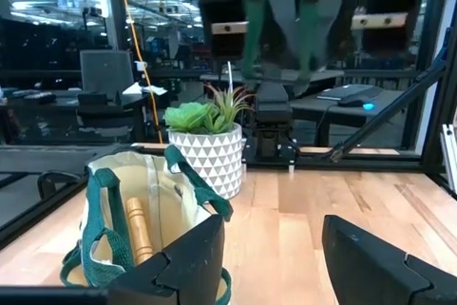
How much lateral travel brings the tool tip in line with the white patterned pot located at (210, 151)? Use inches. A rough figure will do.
3 inches left
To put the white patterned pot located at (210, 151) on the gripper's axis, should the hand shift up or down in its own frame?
down
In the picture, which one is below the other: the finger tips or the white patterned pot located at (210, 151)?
the finger tips
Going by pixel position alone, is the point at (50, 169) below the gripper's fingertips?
no
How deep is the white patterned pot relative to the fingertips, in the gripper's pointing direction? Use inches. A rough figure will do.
approx. 16 inches
